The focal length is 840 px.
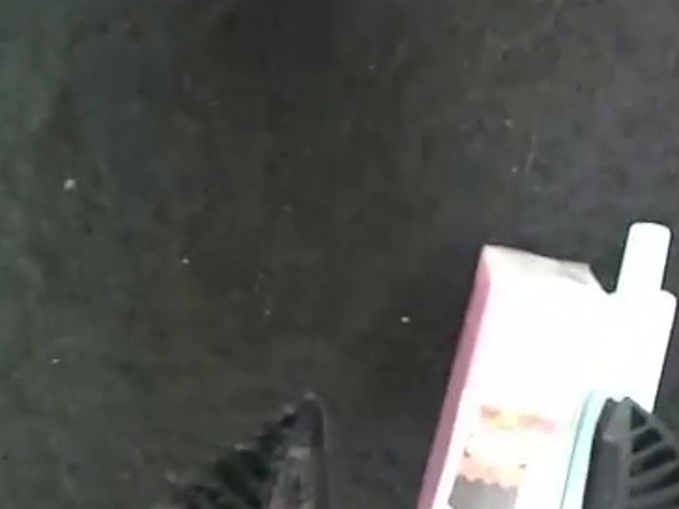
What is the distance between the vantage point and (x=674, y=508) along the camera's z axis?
9.8 cm

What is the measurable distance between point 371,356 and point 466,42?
48mm

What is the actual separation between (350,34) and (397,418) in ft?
0.190

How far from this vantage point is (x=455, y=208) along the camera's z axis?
12.2cm

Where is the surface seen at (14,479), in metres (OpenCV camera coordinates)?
(-0.054, 0.037, 0.142)

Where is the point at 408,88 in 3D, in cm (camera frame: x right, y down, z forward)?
(1.0, -2.3, 11.8)

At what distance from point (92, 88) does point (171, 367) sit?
0.043 m

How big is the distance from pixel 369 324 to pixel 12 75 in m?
0.061

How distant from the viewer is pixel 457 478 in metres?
0.120

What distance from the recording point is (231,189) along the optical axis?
125 millimetres

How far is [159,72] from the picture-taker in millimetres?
122

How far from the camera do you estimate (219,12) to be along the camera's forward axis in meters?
0.119

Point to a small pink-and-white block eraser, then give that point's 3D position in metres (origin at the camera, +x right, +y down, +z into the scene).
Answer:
(498, 444), at (0.023, 0.027, 0.117)

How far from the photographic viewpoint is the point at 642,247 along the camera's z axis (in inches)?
4.71

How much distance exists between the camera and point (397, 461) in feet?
0.439
